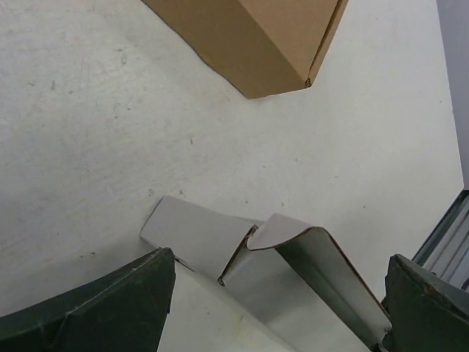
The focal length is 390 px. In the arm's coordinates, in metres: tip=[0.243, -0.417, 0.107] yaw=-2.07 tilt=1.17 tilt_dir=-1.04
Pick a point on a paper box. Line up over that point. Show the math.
Paper box: at (278, 268)
Spot straight below the gripper: (266, 259)
Error right in the picture ≈ 0.007 m
Error up in the picture ≈ -0.004 m
Picture right, in the arm's axes = (cos(yaw), sin(yaw)) = (cos(-2.07), sin(-2.07)) = (-0.479, -0.878)
Picture up, in the arm's axes = (-sin(yaw), cos(yaw)) = (0.878, -0.479)
Move = error right × picture right + error up × picture up = 0.007 × (-0.479, -0.878) + (-0.004) × (0.878, -0.479) = (-0.007, -0.004) m
Target = tip + move = (0.243, -0.417) + (-0.007, -0.004) = (0.236, -0.421) m
Length of the move = √((-0.007)² + (-0.004)²) = 0.008 m
Lined up before the move (within 0.02 m)? 0.008 < 0.02, so yes
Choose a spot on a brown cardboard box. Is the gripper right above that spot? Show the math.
Brown cardboard box: at (264, 29)
Spot straight below the gripper: (266, 259)
Error right in the picture ≈ 0.022 m
Error up in the picture ≈ 0.109 m
Picture right, in the arm's axes = (cos(yaw), sin(yaw)) = (cos(-2.07), sin(-2.07)) = (-0.479, -0.878)
Picture up, in the arm's axes = (-sin(yaw), cos(yaw)) = (0.878, -0.479)
Move = error right × picture right + error up × picture up = 0.022 × (-0.479, -0.878) + 0.109 × (0.878, -0.479) = (0.085, -0.072) m
Target = tip + move = (0.243, -0.417) + (0.085, -0.072) = (0.328, -0.489) m
Length of the move = √(0.085² + (-0.072)²) = 0.111 m
Lined up (within 0.02 m)? 0.111 ≥ 0.02, so no
